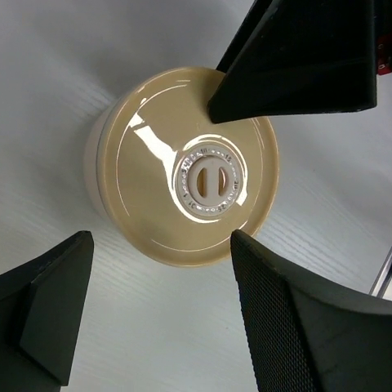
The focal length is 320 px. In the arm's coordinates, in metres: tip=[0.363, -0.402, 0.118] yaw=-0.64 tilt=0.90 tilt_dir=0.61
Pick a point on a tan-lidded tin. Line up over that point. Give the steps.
Tan-lidded tin: pixel (153, 171)
Going straight down, the gripper lands at: (140, 229)
Gap right in the image ≈ 0.008 m
Gap up in the image ≈ 0.032 m
Image right, in the arm's axes = (cos(yaw), sin(yaw)) = (cos(-0.64), sin(-0.64)) = (0.802, -0.597)
Image up, in the arm's axes = (-sin(yaw), cos(yaw)) = (0.597, 0.802)
Move = gap right × image right + gap up × image up = 0.008 × (0.802, -0.597) + 0.032 × (0.597, 0.802) = (0.026, 0.021) m
New position = tip + move = (0.363, -0.402) + (0.026, 0.021) = (0.389, -0.381) m
Length of the move = √(0.026² + 0.021²) = 0.033 m
Lined up before the move (within 0.02 m)? 0.033 ≥ 0.02, so no
